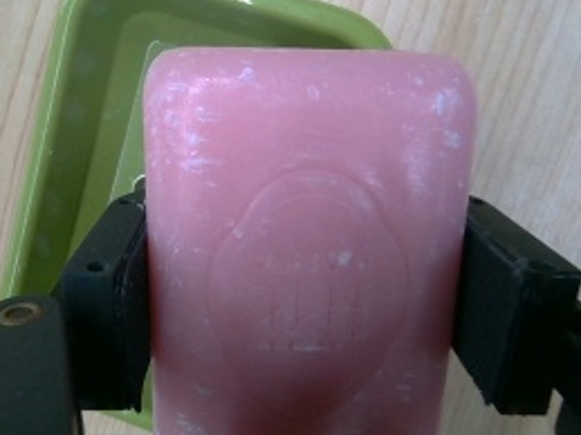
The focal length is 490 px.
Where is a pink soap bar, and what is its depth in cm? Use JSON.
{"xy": [308, 142], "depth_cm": 7.0}
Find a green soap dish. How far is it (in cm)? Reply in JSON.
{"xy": [146, 5], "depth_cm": 13.6}
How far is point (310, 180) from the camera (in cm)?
7.1
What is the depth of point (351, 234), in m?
0.073
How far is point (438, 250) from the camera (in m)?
0.076
